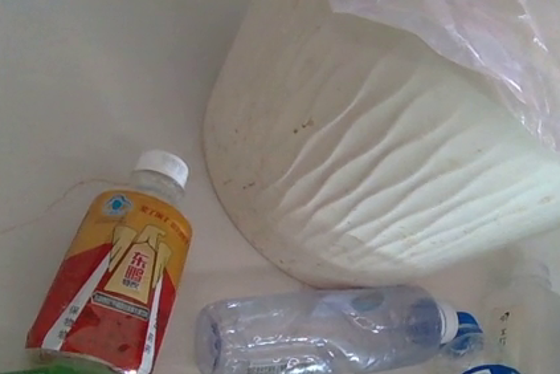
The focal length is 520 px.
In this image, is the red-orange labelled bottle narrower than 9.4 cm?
Yes
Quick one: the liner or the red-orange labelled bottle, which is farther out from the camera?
The red-orange labelled bottle
